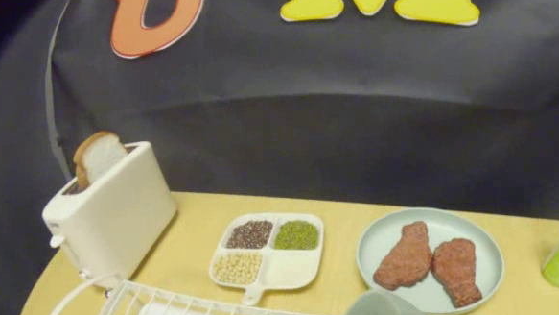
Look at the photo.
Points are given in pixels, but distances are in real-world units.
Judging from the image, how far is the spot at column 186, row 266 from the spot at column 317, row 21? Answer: It comes to 0.508 m.
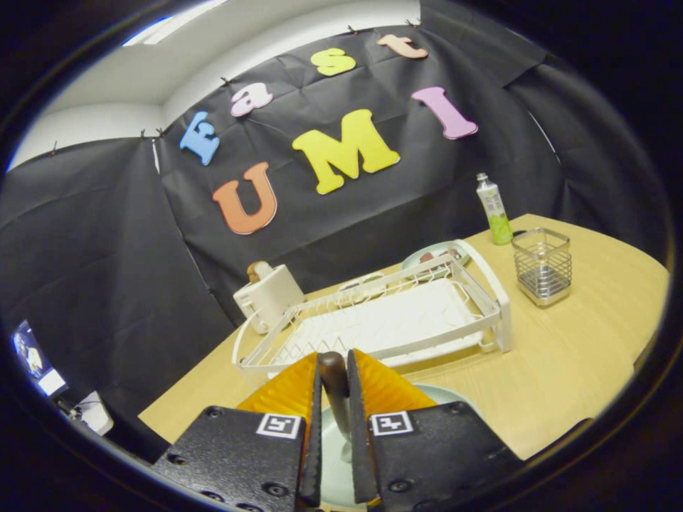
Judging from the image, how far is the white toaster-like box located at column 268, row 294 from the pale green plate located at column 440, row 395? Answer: It comes to 0.495 m.
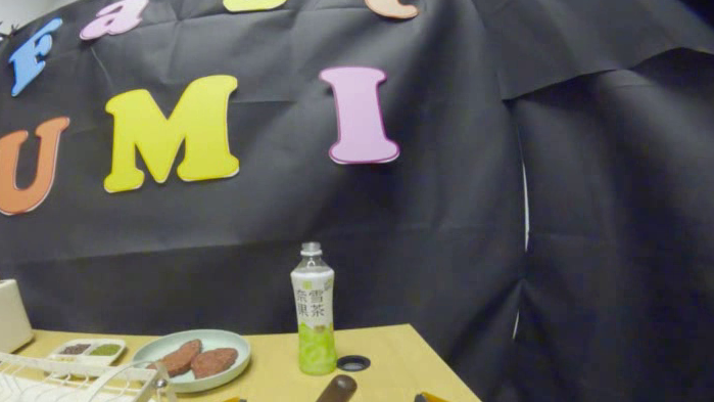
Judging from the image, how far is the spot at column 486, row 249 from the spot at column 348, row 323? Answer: It comes to 0.413 m.
